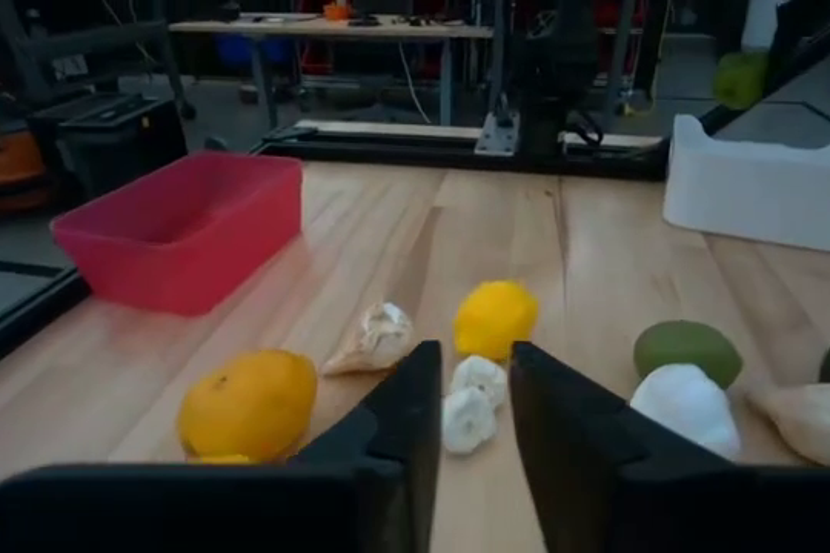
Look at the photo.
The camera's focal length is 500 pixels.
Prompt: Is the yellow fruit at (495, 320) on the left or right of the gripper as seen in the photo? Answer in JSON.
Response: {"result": "right"}

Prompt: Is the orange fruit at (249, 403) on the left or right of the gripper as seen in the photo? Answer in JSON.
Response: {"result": "left"}

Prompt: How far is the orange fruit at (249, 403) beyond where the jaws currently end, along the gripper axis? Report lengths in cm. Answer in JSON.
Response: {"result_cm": 11.8}

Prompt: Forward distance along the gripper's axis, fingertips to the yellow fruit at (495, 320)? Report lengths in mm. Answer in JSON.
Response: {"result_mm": 199}

